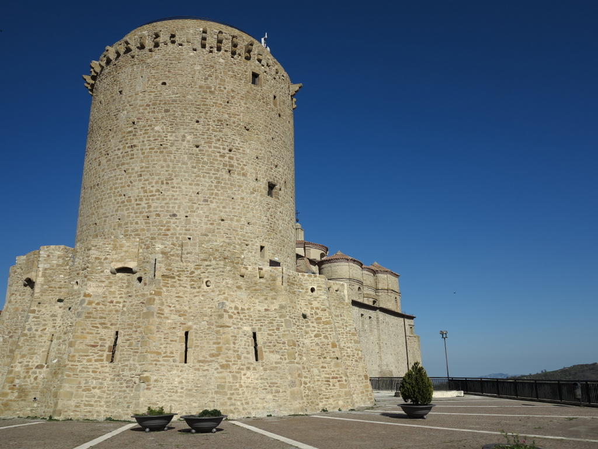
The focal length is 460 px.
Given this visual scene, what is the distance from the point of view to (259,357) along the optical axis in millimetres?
15398

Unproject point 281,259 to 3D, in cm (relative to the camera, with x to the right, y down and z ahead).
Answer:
(-71, 144, 1888)

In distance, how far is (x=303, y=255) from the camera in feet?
164

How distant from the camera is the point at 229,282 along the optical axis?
16.0 metres

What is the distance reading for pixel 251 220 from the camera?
18047 millimetres

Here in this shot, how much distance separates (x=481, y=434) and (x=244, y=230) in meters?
10.7

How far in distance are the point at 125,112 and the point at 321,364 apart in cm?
1255

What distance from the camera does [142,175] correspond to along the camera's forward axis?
57.1ft

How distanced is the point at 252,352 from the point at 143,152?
8.67 m

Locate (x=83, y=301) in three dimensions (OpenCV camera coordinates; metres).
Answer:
(-7.14, 2.55, 15.12)

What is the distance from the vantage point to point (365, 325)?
142ft

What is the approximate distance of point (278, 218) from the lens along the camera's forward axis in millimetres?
19234

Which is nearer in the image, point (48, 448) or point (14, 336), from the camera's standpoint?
point (48, 448)

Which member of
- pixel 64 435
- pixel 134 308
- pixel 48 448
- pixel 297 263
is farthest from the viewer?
pixel 297 263

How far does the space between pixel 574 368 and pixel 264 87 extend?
232 ft

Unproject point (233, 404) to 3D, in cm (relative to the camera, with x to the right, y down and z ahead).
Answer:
(-204, 564, 1427)

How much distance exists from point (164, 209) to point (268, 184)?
4.48 meters

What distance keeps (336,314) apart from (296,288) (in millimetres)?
2549

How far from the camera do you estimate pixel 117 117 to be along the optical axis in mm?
18438

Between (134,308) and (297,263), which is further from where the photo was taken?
(297,263)

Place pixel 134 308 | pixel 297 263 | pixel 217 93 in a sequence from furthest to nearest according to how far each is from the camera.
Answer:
1. pixel 297 263
2. pixel 217 93
3. pixel 134 308

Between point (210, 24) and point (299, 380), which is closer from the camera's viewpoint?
point (299, 380)

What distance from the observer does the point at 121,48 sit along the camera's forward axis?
63.4 ft
